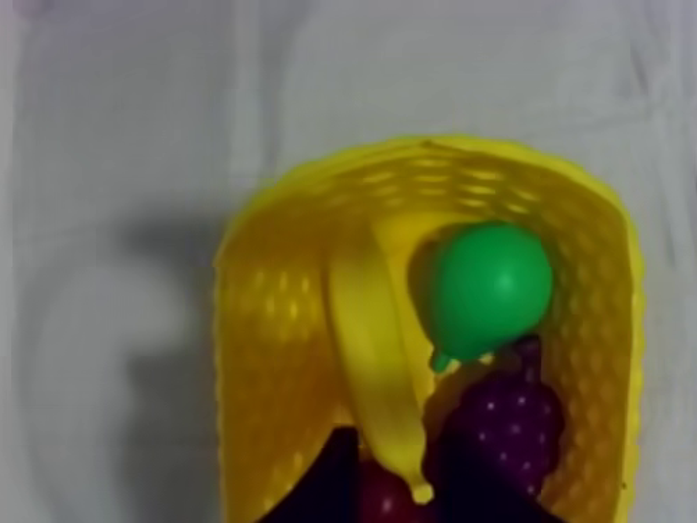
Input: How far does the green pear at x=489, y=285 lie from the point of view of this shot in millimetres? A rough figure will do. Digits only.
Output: 269
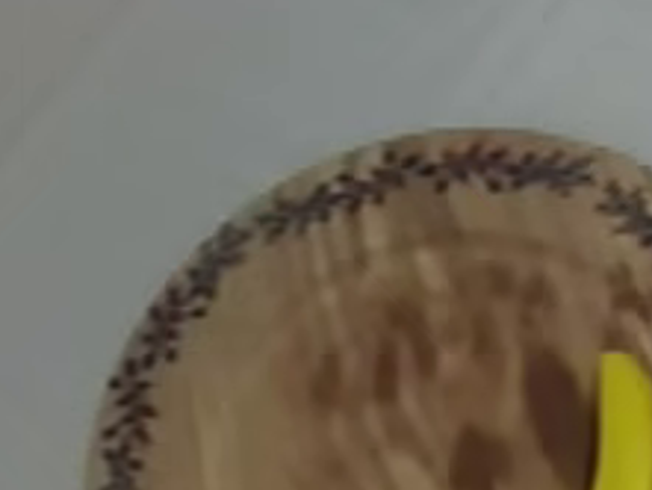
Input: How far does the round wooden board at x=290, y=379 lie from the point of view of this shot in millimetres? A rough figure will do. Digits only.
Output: 522
